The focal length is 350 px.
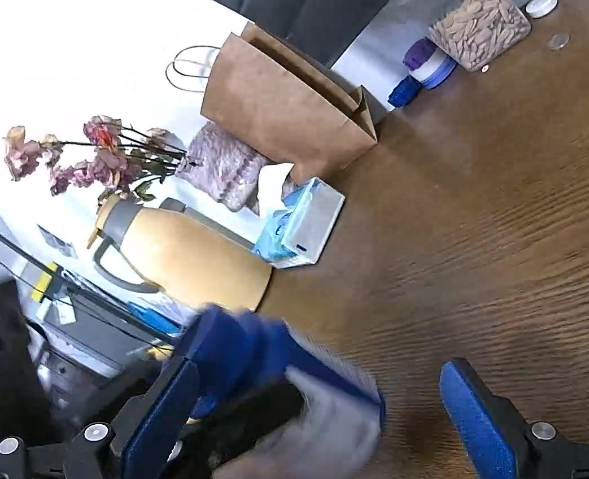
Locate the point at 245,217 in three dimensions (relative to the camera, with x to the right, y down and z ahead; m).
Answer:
(-0.113, -0.050, 0.794)

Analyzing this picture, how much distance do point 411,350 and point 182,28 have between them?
0.562 meters

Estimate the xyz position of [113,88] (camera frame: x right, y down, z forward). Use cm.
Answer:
(-38.1, -31.8, 60.6)

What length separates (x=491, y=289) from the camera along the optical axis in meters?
0.168

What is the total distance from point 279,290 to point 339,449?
381 millimetres

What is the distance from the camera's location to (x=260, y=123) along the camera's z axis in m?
0.542

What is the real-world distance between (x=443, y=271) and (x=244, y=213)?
620 millimetres

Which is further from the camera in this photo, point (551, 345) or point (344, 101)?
point (344, 101)

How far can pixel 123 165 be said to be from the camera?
55.9 cm

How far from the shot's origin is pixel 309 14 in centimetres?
30.1

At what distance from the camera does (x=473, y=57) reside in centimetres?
29.3

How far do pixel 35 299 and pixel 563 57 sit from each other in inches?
126.85

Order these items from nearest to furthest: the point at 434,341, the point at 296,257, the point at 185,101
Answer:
the point at 434,341 < the point at 296,257 < the point at 185,101

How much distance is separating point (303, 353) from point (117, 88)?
27.57 inches

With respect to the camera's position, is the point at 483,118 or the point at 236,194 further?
the point at 236,194

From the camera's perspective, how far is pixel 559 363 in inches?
4.24

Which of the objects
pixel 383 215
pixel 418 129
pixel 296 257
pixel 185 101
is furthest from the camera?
pixel 185 101

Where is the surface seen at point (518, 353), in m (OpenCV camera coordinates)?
(0.104, 0.052, 0.131)

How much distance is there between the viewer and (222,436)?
0.100 m

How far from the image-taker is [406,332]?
215mm

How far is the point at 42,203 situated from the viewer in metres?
1.458

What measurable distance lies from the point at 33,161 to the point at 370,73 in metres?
0.545

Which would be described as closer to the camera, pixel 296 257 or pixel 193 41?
pixel 296 257
